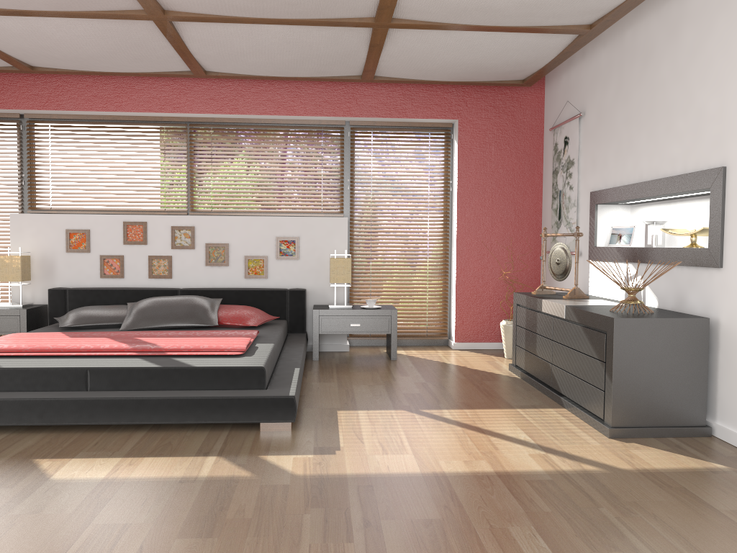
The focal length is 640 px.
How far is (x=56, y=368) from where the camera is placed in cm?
333

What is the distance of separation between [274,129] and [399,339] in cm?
229

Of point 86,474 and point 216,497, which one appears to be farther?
point 86,474

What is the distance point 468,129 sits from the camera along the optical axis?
19.1 ft

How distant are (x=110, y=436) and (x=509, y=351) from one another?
10.9 feet

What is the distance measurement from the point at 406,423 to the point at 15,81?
180 inches

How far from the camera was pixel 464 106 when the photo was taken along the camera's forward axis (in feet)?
19.0

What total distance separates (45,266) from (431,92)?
372 centimetres

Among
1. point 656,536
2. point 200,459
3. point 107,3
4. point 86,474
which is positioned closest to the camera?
point 656,536

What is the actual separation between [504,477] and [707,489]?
796mm

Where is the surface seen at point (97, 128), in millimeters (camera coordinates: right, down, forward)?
(-2466, -1346, 5809)

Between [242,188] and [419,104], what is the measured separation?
1778mm

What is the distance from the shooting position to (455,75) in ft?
16.9

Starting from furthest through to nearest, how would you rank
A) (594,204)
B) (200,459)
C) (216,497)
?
(594,204), (200,459), (216,497)

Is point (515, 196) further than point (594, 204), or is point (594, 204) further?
point (515, 196)

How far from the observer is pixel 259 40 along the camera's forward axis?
434cm

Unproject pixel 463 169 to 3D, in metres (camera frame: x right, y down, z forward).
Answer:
(0.86, -0.98, 5.83)

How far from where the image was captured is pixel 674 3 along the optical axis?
368 cm

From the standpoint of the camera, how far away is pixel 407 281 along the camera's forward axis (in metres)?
6.09

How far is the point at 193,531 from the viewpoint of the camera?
7.01ft

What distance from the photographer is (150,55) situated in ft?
15.5

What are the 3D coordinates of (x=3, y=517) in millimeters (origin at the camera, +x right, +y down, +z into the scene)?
(-1280, 843, 2236)

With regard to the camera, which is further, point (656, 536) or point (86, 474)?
point (86, 474)
